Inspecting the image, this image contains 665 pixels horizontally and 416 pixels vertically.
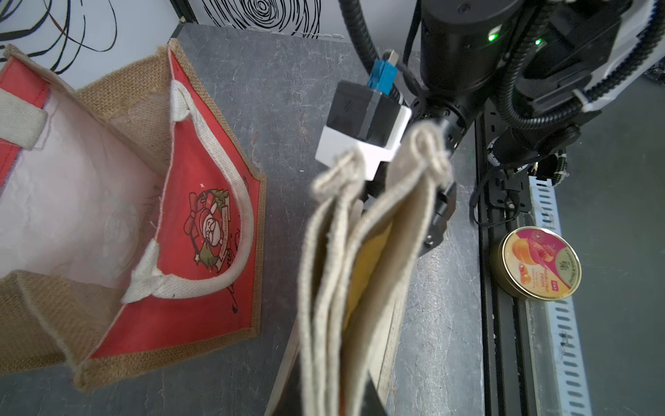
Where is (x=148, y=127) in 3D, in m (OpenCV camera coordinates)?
(-0.193, -0.082, 0.245)

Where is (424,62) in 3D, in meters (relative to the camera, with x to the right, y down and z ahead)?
(0.069, -0.101, 0.171)

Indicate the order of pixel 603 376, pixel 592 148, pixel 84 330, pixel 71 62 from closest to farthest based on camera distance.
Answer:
pixel 84 330, pixel 603 376, pixel 71 62, pixel 592 148

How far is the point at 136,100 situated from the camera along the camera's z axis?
0.726ft

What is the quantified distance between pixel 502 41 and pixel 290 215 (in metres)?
0.335

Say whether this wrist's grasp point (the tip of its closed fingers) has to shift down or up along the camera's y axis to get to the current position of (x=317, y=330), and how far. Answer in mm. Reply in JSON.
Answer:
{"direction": "up", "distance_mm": 21}

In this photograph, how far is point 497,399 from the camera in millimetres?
314

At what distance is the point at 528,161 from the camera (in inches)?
15.04

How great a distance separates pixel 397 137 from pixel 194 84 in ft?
0.735

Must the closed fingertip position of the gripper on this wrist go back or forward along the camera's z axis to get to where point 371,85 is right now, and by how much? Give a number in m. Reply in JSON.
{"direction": "forward", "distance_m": 0.033}

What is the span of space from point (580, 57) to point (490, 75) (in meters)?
0.081

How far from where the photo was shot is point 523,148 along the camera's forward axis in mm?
370

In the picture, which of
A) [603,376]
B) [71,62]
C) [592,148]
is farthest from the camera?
[592,148]

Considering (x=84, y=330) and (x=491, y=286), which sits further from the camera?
(x=491, y=286)

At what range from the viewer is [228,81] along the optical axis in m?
0.518

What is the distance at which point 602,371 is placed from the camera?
32.1 cm

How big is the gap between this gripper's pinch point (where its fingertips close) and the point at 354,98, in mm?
110

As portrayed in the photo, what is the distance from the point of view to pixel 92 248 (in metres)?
0.257

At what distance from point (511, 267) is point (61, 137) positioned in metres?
0.561

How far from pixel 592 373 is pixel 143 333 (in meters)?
0.535

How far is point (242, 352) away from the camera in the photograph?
335mm

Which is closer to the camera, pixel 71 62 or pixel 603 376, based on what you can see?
pixel 603 376

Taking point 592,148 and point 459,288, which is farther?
point 592,148

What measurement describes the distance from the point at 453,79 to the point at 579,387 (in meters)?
0.429

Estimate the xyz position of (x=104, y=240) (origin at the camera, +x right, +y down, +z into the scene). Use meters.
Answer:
(-0.263, 0.033, 0.270)

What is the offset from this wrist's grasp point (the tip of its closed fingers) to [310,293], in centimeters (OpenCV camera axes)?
(-0.6, -2.9, -3.1)

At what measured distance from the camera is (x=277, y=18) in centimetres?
60.0
